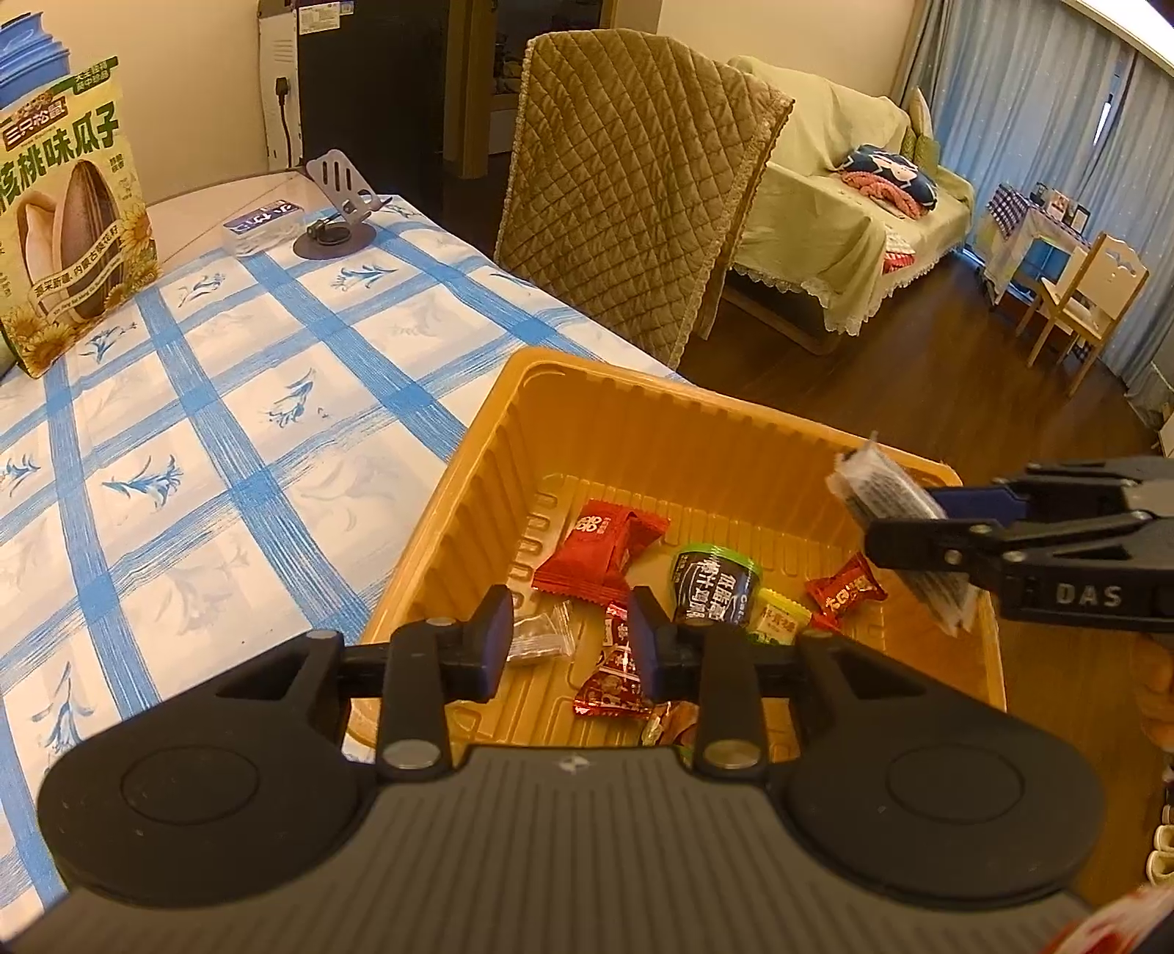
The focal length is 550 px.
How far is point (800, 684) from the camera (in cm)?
8.3
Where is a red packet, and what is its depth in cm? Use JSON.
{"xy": [609, 534], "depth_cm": 26.1}
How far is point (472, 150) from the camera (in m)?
2.492
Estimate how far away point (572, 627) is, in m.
0.254
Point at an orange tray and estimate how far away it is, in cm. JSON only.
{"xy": [564, 432], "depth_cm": 30.3}
